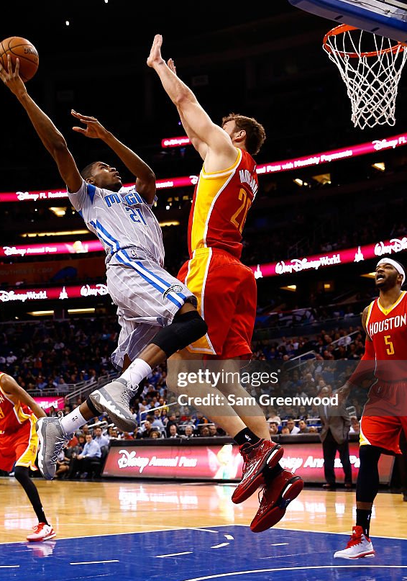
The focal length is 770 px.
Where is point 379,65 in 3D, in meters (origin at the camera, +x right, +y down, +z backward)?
(2.33, -2.98, -10.07)

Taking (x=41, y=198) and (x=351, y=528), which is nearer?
(x=351, y=528)

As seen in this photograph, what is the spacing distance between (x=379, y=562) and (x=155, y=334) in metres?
3.64

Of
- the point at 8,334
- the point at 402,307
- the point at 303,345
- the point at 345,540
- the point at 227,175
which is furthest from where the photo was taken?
the point at 8,334

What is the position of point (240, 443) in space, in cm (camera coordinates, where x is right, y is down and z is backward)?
(21, 85, -428)

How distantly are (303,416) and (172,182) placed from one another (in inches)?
844

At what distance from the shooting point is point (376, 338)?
6.91 metres

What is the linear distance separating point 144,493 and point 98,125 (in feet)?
35.8

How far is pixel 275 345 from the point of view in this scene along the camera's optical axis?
88.3 ft

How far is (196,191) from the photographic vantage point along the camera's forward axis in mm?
4491

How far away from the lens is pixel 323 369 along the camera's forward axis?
20639 mm

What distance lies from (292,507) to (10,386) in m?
4.95

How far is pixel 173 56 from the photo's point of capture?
1534 inches

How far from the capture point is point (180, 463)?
17.0 meters

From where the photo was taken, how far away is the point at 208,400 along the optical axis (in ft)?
13.9

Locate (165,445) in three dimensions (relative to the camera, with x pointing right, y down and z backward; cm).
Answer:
(-85, 350, -1747)

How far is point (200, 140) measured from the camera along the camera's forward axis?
4411 millimetres

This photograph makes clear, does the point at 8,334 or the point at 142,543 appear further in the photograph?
the point at 8,334

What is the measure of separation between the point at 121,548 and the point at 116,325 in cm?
2720

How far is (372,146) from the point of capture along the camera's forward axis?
106 ft

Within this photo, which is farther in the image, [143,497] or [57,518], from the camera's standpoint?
[143,497]

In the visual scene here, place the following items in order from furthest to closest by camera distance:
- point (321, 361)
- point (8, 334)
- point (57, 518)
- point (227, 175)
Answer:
point (8, 334), point (321, 361), point (57, 518), point (227, 175)

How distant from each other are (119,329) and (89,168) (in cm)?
2891
